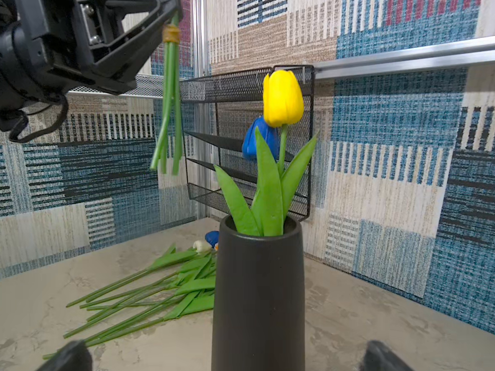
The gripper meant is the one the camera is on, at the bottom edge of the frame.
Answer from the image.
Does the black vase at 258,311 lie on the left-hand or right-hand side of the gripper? Right, no doubt.
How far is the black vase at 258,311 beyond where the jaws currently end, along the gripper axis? Around 10.1 cm to go.
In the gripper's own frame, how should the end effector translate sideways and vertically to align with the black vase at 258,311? It's 2.9 cm right and 8.8 cm down.
